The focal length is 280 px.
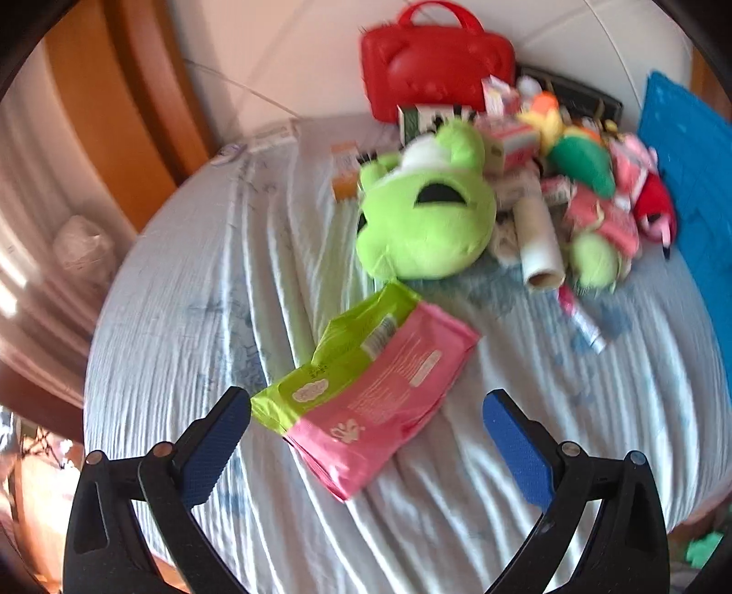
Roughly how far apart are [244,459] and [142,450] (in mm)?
136

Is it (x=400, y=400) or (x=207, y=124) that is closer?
(x=400, y=400)

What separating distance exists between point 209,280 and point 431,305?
10.28 inches

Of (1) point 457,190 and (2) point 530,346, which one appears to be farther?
(2) point 530,346

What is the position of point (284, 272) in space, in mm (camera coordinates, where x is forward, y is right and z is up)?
(292, -85, 39)

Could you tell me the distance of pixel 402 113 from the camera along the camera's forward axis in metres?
0.38

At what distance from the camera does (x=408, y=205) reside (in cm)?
19.8

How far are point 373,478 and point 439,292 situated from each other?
175mm

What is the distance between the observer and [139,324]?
29.1 cm

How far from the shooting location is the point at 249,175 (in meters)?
0.44

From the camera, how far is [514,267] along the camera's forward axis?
0.27 meters

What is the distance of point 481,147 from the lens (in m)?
0.22

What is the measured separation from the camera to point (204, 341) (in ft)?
0.86

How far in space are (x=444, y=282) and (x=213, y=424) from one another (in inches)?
9.37

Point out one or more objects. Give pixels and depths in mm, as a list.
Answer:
- green frog plush (426, 214): 193 mm

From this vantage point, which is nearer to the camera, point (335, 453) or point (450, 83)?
point (335, 453)

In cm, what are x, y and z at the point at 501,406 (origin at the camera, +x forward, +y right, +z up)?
(9.1, 5.1, -3.7)

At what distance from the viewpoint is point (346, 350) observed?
0.687 ft
